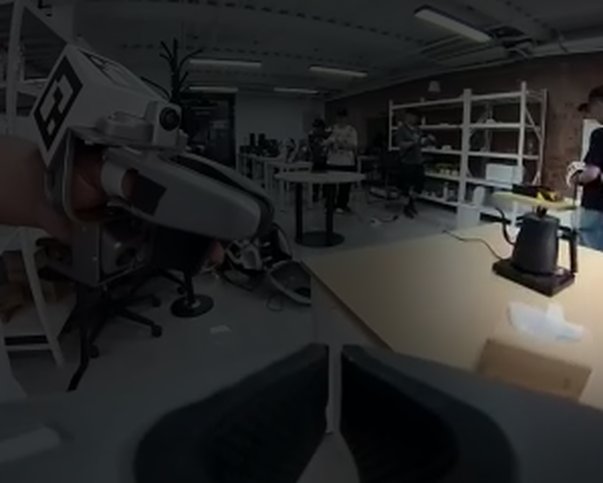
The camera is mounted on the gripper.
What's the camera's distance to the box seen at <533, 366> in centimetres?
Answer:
37 centimetres
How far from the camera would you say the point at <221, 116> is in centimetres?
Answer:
586 centimetres
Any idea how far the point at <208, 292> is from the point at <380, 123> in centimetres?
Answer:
497 centimetres
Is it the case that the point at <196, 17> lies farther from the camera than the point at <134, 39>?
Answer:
no
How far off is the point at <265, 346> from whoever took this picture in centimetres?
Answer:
174 centimetres
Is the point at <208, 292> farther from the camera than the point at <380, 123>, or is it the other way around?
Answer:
the point at <380, 123>
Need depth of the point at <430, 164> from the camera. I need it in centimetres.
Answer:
513 centimetres
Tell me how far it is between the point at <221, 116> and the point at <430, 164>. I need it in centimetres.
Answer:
429 centimetres
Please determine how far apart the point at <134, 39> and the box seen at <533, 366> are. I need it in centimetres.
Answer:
605 centimetres
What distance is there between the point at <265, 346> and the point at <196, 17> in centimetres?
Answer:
403 centimetres
